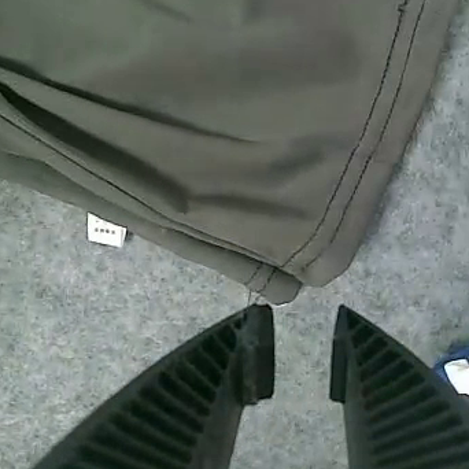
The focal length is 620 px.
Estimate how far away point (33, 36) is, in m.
0.233
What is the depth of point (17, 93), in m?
0.237
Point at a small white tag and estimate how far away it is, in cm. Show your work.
Position in the image: (106, 231)
Endpoints: (87, 226), (123, 241)
Apparent span = √((123 - 87)² + (241 - 226)²) = 39 px
True span ≈ 1.6 cm
Distance = focal length · true span / apparent span = 620 · 1.6 / 39 = 25.4 cm
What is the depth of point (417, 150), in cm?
25.2
